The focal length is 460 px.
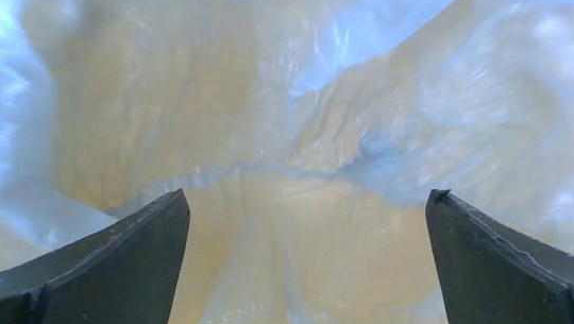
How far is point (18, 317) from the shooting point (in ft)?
0.22

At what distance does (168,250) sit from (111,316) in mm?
38

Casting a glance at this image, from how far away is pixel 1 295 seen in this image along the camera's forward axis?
70 mm

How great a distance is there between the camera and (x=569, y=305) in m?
0.07

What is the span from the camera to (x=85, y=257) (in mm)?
93

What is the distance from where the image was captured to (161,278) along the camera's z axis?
0.414ft

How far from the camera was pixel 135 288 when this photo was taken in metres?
0.11

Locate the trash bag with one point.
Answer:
(182, 84)

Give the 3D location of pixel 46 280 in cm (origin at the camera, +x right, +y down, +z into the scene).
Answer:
(-4.1, 2.0, 8.0)

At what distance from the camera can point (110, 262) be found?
0.311ft

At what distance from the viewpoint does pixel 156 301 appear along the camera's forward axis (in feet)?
0.40

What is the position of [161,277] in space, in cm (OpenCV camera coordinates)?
(-3.4, 3.1, 12.6)
